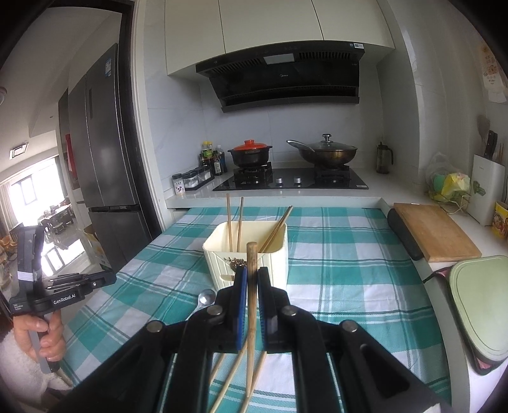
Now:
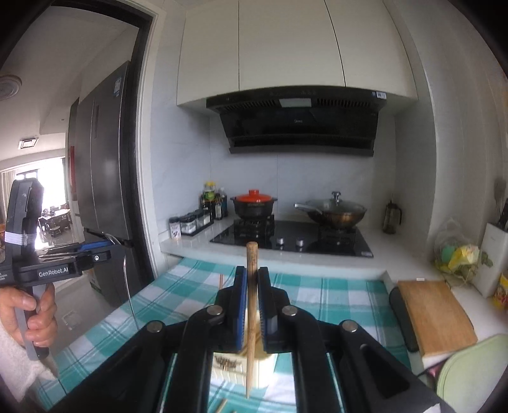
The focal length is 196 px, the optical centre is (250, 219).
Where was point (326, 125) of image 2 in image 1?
[310, 77]
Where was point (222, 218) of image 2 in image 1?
[221, 174]
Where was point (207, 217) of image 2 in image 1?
[207, 172]
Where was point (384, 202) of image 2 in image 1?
[375, 144]
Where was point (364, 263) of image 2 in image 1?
[361, 193]
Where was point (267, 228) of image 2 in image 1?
[265, 174]
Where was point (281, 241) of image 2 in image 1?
[280, 181]
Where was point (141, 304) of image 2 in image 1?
[153, 251]
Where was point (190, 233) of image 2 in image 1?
[193, 188]
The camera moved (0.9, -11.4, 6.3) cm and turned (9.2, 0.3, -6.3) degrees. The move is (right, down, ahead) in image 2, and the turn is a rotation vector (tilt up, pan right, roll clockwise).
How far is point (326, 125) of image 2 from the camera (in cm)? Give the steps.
Same point in image 1: (310, 77)
Lens distortion: too large to triangulate
Estimated depth ≈ 89.7 cm
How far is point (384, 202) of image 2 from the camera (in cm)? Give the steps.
Same point in image 1: (375, 144)
Lens distortion: too large to triangulate
Estimated depth ≈ 101.7 cm
